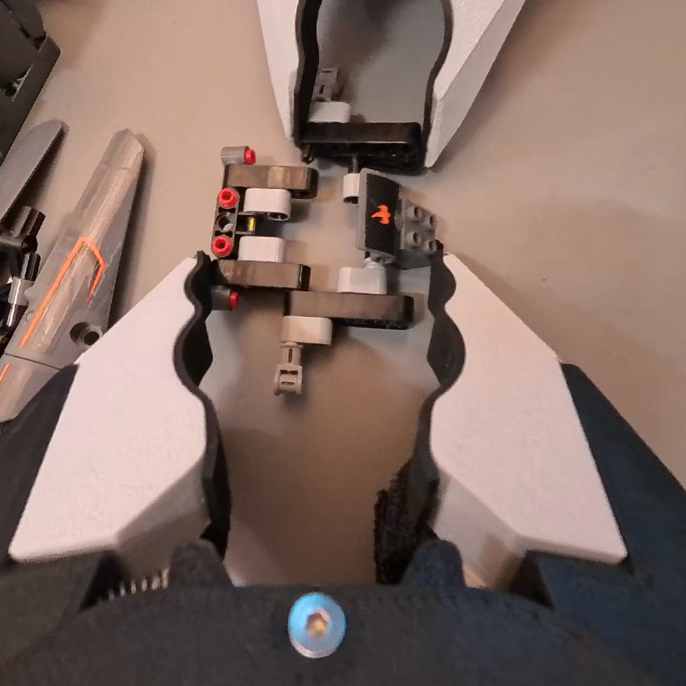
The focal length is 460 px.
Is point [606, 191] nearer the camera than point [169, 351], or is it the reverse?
point [169, 351]
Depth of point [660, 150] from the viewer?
0.160 m
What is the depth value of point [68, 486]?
0.067 m
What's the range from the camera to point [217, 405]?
0.149 m
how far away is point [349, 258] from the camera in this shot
0.155 m
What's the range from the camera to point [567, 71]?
0.165 m
